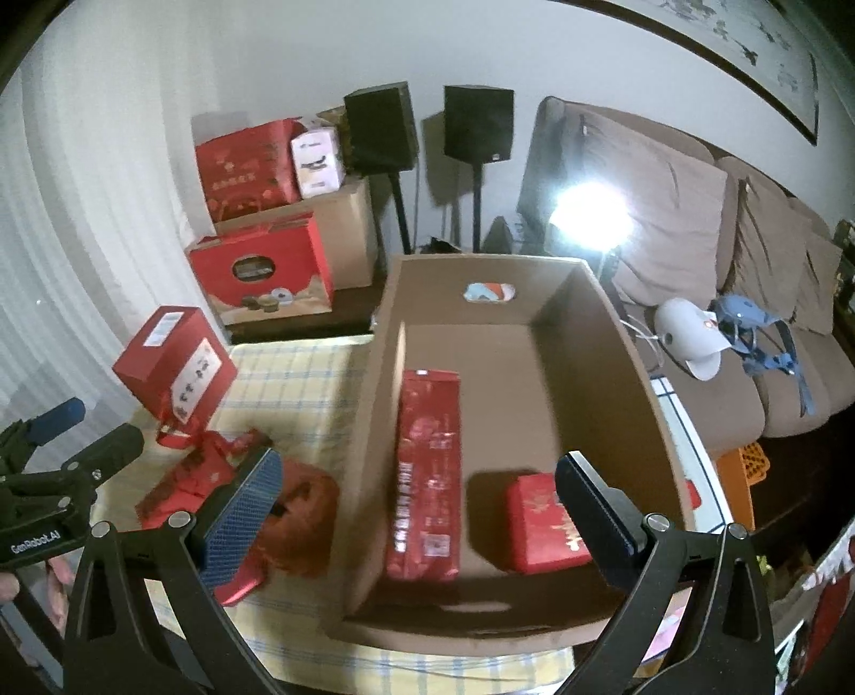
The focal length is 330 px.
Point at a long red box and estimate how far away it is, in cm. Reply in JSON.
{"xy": [430, 476], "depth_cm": 26.1}
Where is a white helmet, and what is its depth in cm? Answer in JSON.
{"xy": [690, 337], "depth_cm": 55.4}
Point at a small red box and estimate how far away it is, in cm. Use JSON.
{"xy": [543, 522], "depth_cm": 19.5}
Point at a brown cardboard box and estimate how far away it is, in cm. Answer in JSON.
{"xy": [604, 342], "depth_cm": 29.9}
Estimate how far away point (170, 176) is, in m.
0.459
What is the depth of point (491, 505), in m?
0.262
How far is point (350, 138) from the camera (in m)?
0.634
